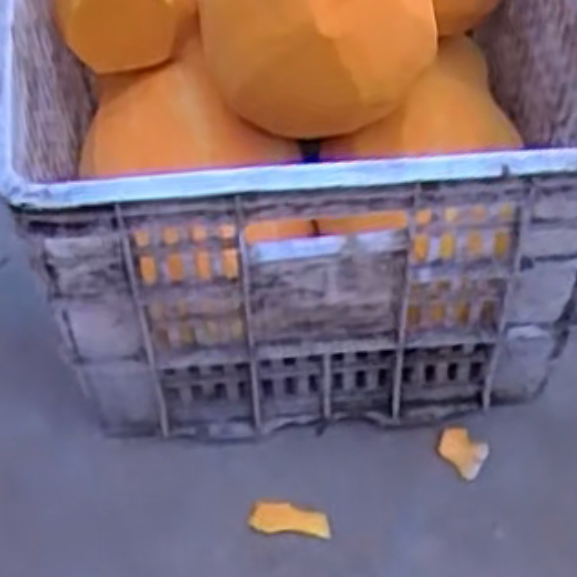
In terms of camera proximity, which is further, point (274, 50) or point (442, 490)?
point (442, 490)

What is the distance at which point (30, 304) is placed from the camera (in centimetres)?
84.0

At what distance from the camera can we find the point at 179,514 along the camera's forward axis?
76.2 cm

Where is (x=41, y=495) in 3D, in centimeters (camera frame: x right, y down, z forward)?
(-16.5, 13.8, 78.9)

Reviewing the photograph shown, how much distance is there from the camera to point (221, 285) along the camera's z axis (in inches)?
26.06

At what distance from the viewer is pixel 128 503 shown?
0.769 metres

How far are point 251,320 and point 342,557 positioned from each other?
0.557ft

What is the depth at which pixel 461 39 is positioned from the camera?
835 millimetres

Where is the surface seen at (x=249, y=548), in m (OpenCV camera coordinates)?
(-0.025, 0.166, 0.752)

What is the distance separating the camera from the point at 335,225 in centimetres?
61.9

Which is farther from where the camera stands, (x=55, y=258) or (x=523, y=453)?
(x=523, y=453)

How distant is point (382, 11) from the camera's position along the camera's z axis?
62.0cm

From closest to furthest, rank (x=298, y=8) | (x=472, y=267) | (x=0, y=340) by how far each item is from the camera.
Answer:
1. (x=298, y=8)
2. (x=472, y=267)
3. (x=0, y=340)

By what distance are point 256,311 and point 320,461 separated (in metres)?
0.145

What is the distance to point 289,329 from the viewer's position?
70.6 cm

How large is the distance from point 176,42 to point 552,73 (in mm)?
252

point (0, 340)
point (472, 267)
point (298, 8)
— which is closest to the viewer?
point (298, 8)

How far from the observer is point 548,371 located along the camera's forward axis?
79.5 centimetres

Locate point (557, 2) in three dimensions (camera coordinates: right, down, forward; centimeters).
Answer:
(17.4, -18.5, 73.4)

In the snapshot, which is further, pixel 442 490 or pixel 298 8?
pixel 442 490

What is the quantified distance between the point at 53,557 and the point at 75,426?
3.67 inches

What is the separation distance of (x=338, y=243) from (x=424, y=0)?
0.147 m
